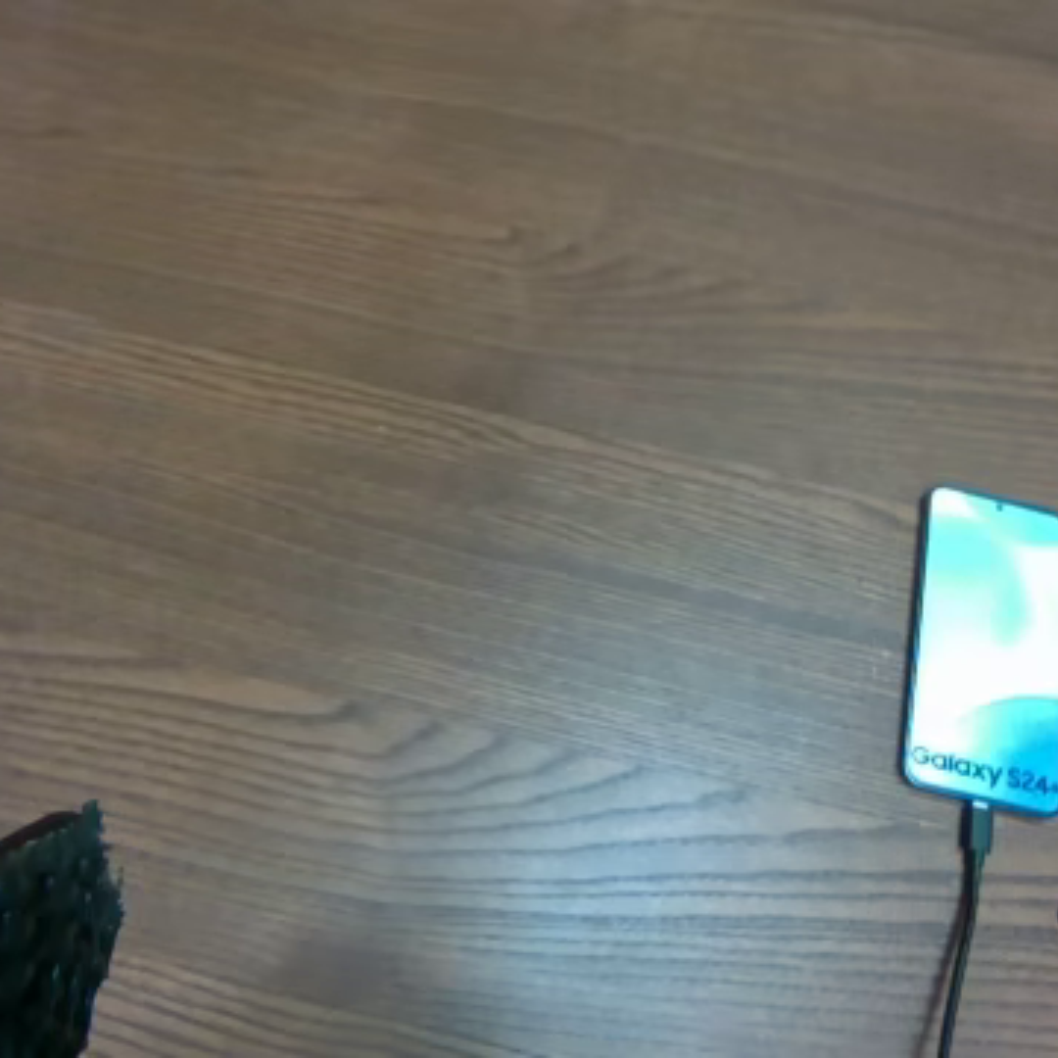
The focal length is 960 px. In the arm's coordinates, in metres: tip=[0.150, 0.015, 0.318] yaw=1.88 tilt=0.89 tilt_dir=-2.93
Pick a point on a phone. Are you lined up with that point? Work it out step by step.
Phone: pixel (988, 650)
Going straight down, the gripper lands at: (466, 937)
Gap right in the image ~ 0.245 m
Gap up in the image ~ 0.131 m
Image right, in the arm's axes = (cos(yaw), sin(yaw)) = (cos(1.88), sin(1.88)) = (-0.304, 0.953)
Image up, in the arm's axes = (-sin(yaw), cos(yaw)) = (-0.953, -0.304)
Move = gap right * image right + gap up * image up = 0.245 * (-0.304, 0.953) + 0.131 * (-0.953, -0.304) = (-0.199, 0.194) m
Target = tip + move = (0.150, 0.015) + (-0.199, 0.194) = (-0.049, 0.209) m
Length of the move = sqrt((-0.199)**2 + 0.194**2) = 0.278 m
Lined up (within 0.02 m)? 0.278 >= 0.02, so no
